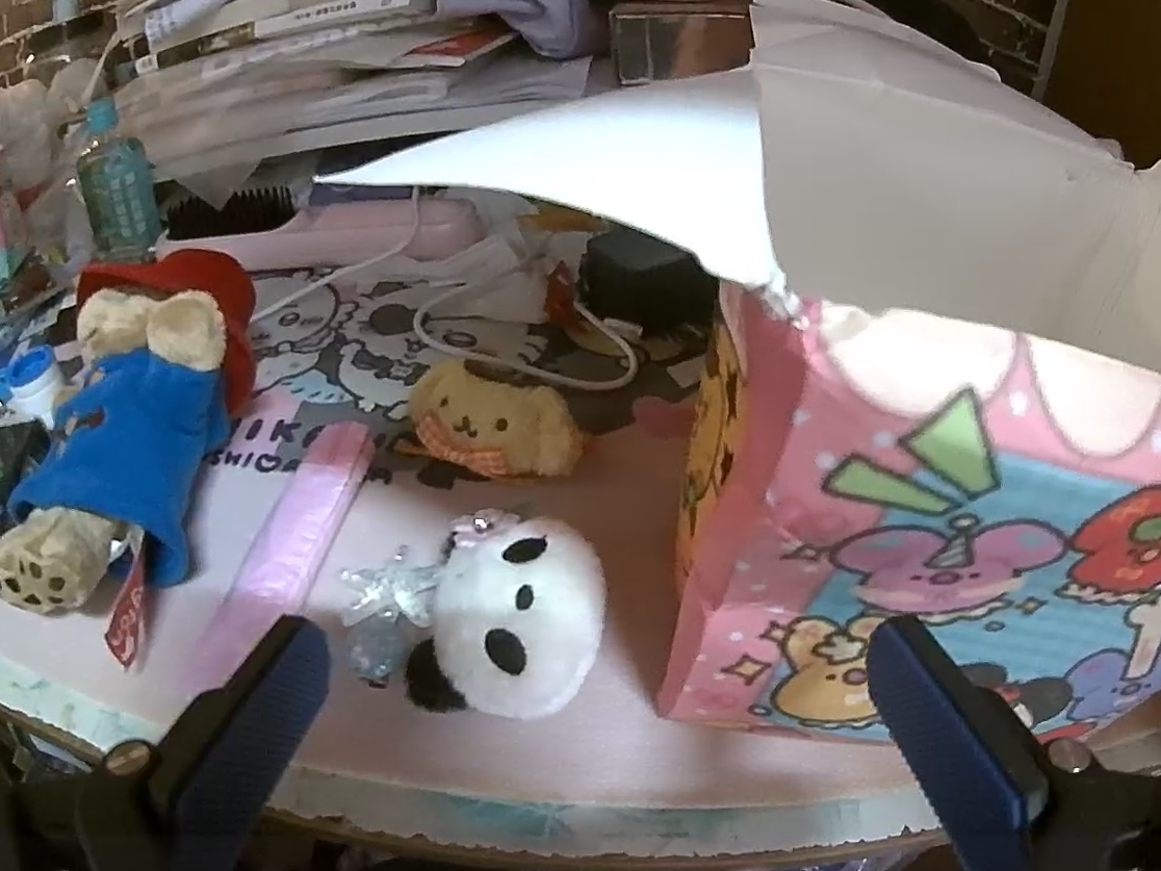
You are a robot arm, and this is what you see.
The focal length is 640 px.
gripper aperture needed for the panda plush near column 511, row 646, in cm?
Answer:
4.6 cm
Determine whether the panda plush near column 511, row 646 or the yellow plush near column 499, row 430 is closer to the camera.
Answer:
the panda plush
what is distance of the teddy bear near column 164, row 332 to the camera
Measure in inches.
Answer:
6.4 in
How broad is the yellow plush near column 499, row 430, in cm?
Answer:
3.3 cm
